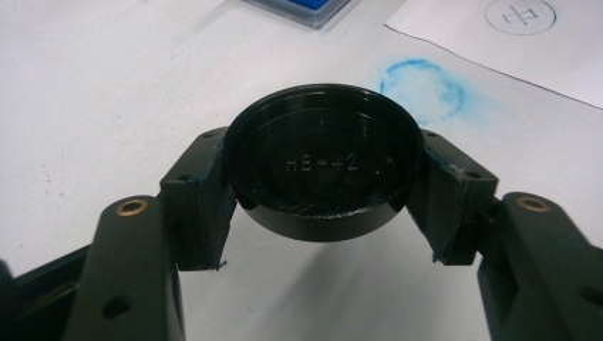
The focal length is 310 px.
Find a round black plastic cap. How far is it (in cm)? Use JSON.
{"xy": [323, 142], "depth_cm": 10.6}
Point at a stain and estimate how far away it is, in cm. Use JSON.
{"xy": [417, 84], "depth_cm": 17.7}
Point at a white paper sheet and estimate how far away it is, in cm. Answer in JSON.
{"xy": [532, 39], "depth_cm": 18.3}
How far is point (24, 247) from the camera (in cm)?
15.6
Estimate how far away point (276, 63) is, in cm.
20.1
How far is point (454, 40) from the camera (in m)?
0.191
